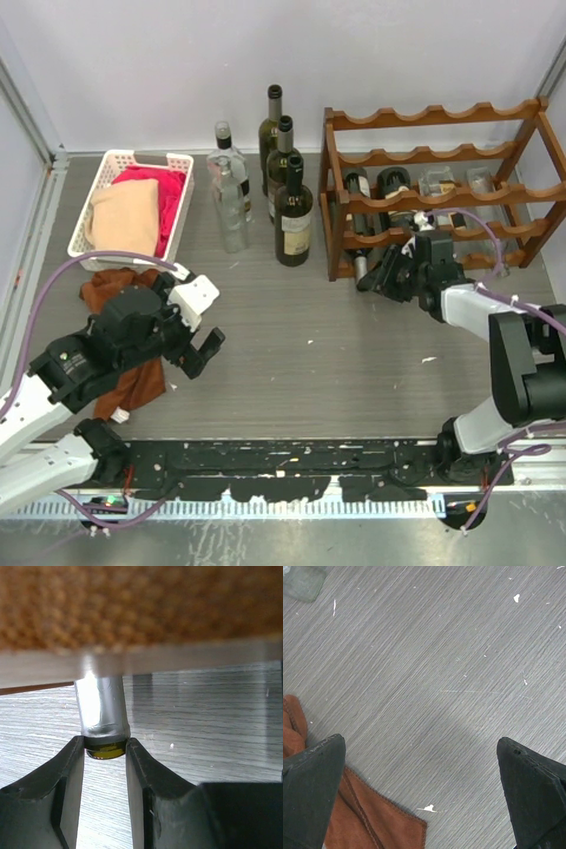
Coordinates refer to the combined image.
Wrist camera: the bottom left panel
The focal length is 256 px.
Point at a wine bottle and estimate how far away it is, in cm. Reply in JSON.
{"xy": [101, 707], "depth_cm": 13.1}
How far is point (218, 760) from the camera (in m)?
0.15
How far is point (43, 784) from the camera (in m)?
0.08
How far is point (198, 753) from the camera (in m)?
0.16
